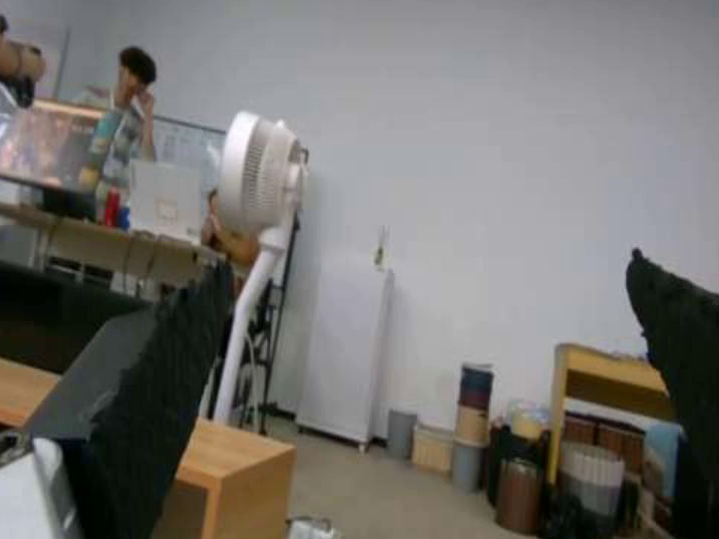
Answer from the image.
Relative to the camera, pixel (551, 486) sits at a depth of 2.5 meters.
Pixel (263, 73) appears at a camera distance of 4.4 meters.
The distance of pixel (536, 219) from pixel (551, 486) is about 1.8 meters.
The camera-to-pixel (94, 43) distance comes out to 4.8 meters.
